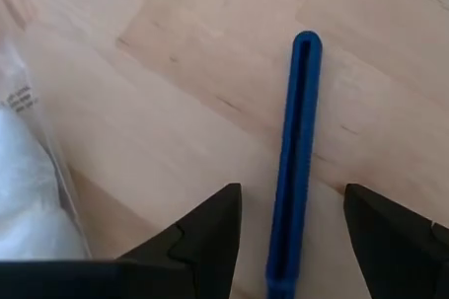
Operator: Which one, up or down in the camera frame, makes the tool point straight at the thin blue razor near (x=299, y=162)?
Robot: Up, in the image.
Operator: Estimate the left/right move needed to align the gripper with the thin blue razor near (x=299, y=162). Use centimetres.
Robot: 0.1 centimeters to the right to line up with the thin blue razor near (x=299, y=162).
